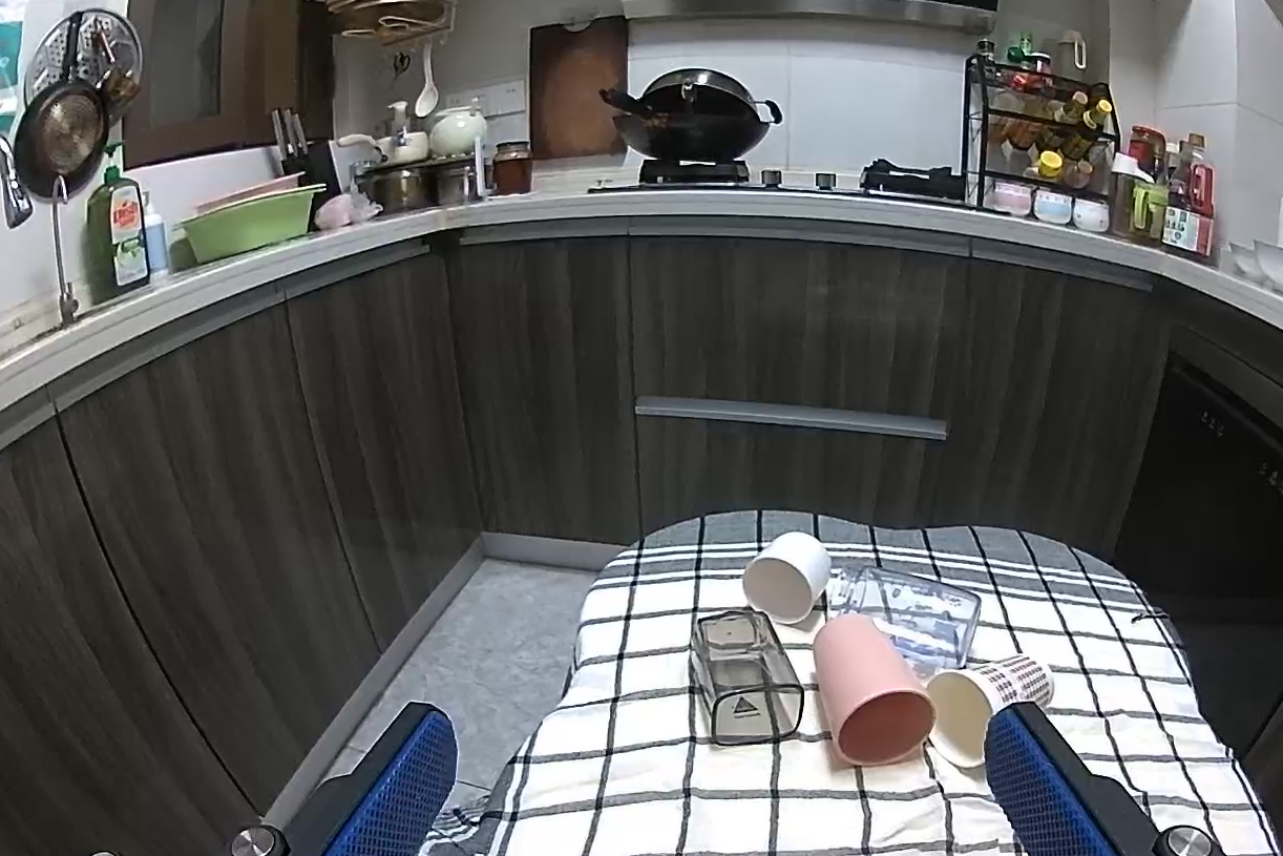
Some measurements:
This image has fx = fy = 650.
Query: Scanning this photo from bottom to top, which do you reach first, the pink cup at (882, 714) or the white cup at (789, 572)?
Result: the pink cup
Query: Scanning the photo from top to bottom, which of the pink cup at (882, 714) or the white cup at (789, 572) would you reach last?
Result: the pink cup
